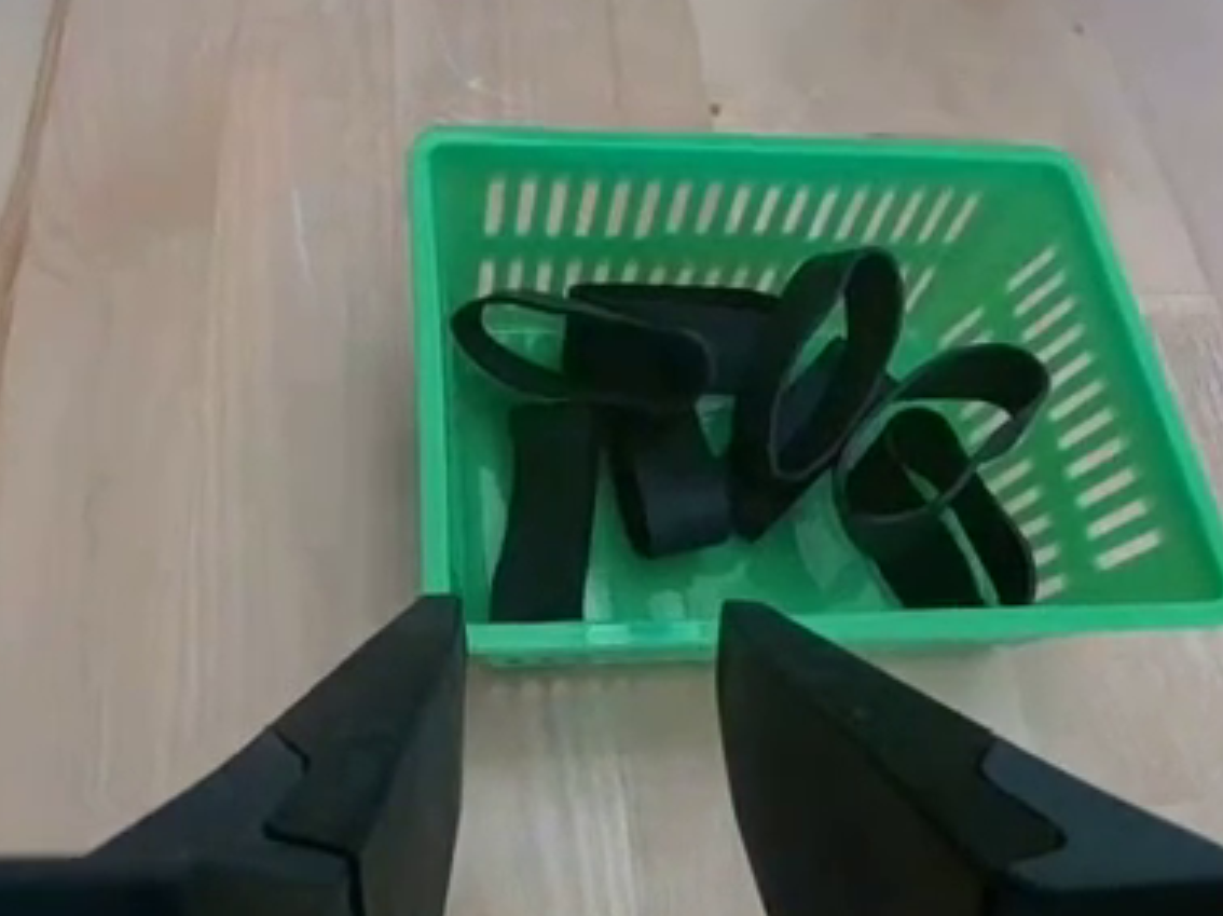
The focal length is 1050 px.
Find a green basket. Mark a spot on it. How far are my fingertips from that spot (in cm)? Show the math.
Where the fingertips would meet: at (601, 640), depth: about 10.9 cm
Green basket: at (551, 212), depth: about 23.6 cm
Forward = object depth - fingertip depth = 23.6 - 10.9 = 12.7 cm
Right of the fingertips: about 0.1 cm
Down from the fingertips: about -7.5 cm
Distance = sqrt(forward^2 + right^2 + down^2) = sqrt(12.7^2 + 0.1^2 + (-7.5)^2) = 14.7 cm
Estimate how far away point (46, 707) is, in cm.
21.2
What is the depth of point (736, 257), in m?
0.251
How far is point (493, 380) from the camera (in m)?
0.249
